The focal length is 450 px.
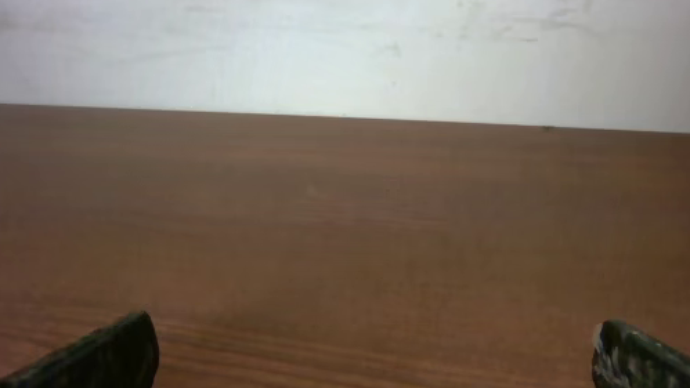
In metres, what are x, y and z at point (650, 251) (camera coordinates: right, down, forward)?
(0.261, 0.050, 0.365)

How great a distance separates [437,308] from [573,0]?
41.2 cm

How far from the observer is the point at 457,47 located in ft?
1.835

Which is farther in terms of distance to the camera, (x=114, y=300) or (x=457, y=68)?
(x=457, y=68)

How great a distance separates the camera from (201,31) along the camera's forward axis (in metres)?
0.621

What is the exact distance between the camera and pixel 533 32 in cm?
53.0

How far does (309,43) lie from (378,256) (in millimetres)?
342

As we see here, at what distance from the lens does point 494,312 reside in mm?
321

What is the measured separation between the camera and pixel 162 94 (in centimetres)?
68.4

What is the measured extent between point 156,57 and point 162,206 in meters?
0.292

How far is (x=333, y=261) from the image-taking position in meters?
0.380

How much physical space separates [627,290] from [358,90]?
16.16 inches

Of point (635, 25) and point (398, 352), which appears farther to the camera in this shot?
point (635, 25)

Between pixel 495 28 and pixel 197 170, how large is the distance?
0.399 m

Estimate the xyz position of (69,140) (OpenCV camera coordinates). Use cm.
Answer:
(-36.2, -7.2, 61.7)

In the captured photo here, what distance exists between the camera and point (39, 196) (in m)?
0.495

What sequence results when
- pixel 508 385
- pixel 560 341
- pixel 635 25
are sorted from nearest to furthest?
pixel 508 385 → pixel 560 341 → pixel 635 25

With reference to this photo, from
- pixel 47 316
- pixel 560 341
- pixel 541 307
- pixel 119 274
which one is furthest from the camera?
pixel 119 274

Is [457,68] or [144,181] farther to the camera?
[457,68]

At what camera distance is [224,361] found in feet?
0.997

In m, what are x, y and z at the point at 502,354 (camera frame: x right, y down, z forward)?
(0.104, 0.105, 0.291)

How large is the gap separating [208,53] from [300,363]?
1.593 ft

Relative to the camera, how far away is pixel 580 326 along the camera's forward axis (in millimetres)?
305
